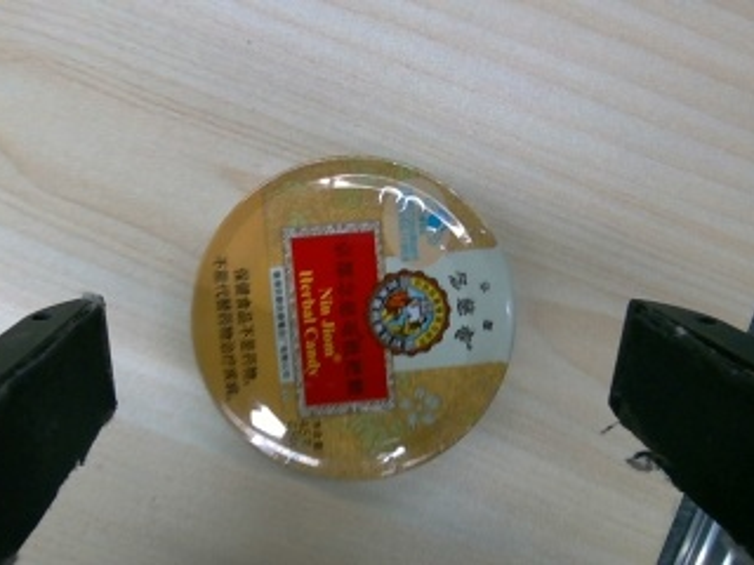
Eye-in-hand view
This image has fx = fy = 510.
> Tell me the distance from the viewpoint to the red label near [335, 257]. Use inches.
4.3 inches
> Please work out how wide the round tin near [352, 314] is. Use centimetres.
6.8 centimetres
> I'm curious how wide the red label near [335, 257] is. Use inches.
0.6 inches
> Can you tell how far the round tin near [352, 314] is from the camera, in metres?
0.109 metres
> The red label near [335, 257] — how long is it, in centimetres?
3.7 centimetres
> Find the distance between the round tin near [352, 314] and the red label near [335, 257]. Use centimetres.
1.2 centimetres
